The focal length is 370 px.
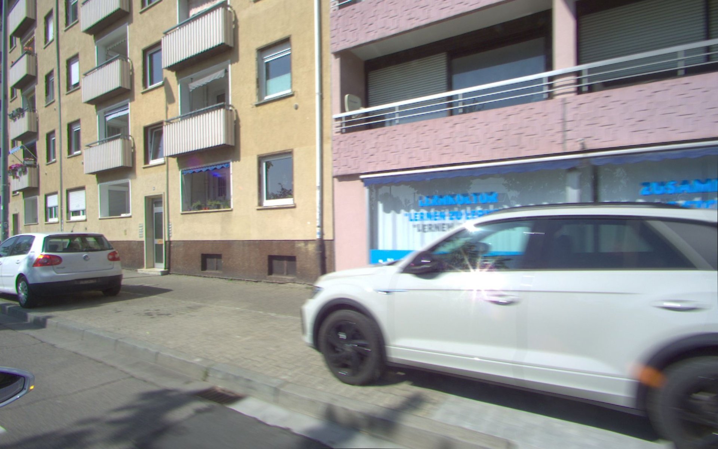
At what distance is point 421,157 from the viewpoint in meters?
7.56

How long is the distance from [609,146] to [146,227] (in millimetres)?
13884

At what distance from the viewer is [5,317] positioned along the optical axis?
7.02m

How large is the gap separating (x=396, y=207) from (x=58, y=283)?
705 cm

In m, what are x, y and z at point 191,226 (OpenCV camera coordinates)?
(-5.40, -0.14, 11.81)

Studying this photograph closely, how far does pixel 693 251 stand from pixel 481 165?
4841mm

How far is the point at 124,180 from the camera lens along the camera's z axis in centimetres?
1428

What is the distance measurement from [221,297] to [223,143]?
450cm

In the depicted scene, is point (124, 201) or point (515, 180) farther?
point (124, 201)

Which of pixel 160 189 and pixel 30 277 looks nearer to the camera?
pixel 30 277

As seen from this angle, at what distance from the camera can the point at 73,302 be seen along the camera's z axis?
307 inches

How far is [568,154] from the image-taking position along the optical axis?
635 centimetres

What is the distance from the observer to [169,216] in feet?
40.9

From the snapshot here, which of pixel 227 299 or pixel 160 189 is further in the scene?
pixel 160 189

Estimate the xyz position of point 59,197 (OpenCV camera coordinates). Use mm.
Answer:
(-14444, -1551, 17669)

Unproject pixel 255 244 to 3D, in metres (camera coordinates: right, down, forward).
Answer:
(-2.89, 0.37, 10.25)

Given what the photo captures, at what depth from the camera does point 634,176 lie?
20.1ft

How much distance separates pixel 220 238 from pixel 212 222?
60 centimetres

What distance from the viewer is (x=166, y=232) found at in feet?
41.3

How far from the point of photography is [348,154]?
27.7ft

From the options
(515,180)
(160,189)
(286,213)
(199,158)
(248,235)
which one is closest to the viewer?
(515,180)

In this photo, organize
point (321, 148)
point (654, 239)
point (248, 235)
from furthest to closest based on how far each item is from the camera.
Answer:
point (248, 235)
point (321, 148)
point (654, 239)

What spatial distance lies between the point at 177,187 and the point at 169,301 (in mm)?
5689
